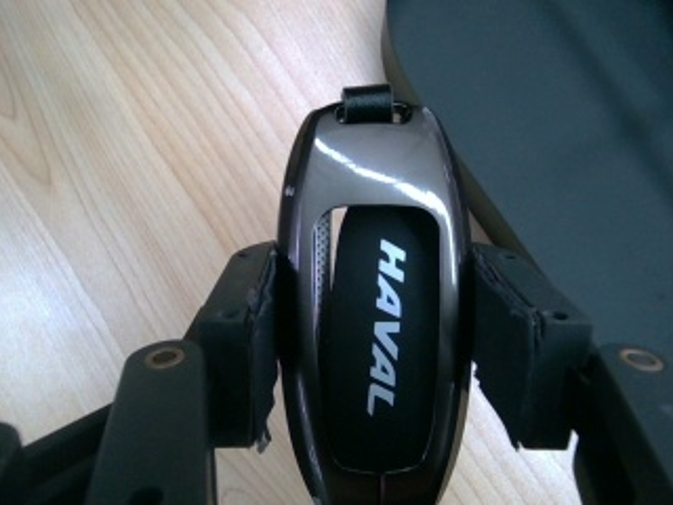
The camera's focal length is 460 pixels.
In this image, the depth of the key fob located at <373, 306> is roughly 0.088 m.
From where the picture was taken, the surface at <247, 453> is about 0.211 m away.
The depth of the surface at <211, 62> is 0.231 m.
